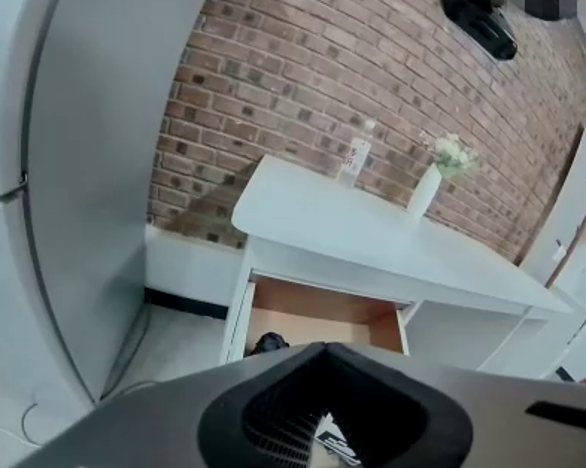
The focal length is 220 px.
<question>What's the range from the camera to the spot at (x=513, y=182)?
A) 245.6 cm
B) 52.4 cm
C) 146.8 cm
D) 87.7 cm</question>
<answer>D</answer>
<question>depth of the spot at (x=342, y=151)
A) 49.6 cm
B) 32.4 cm
C) 76.0 cm
D) 21.1 cm</question>
<answer>C</answer>
<question>Report the point-to-point distance between the drawer at (x=327, y=313) and the spot at (x=290, y=181).
A) 13.4 cm
B) 128.8 cm
C) 28.5 cm
D) 60.5 cm</question>
<answer>C</answer>
<question>dist the bottle at (x=355, y=154) to the spot at (x=425, y=121)?
A) 18.7 cm
B) 38.2 cm
C) 78.1 cm
D) 9.1 cm</question>
<answer>B</answer>
<question>Which sits closer to the camera, the drawer at (x=327, y=313) or the bottle at (x=355, y=154), in this frame?
A) the drawer
B) the bottle</question>
<answer>A</answer>
<question>Check which of the vase at (x=434, y=176) and the spot at (x=290, y=181) is farther from the camera.
A) the vase at (x=434, y=176)
B) the spot at (x=290, y=181)</question>
<answer>A</answer>
<question>What depth does the camera see the spot at (x=216, y=274) at?
A) 87.9 cm
B) 44.3 cm
C) 174.2 cm</question>
<answer>A</answer>
<question>How far into the scene is the spot at (x=184, y=175), counting from the camera?
A) 74.2 cm
B) 156.7 cm
C) 330.8 cm</question>
<answer>A</answer>
